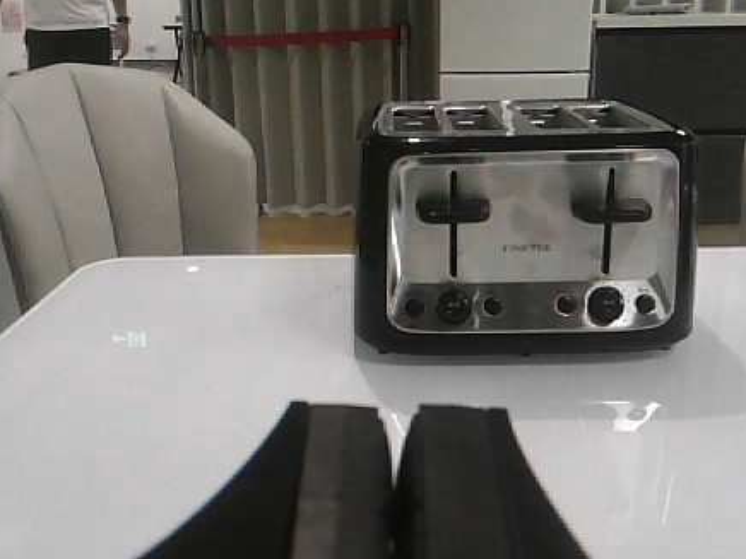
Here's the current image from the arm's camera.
the toaster width, estimated: 25 centimeters
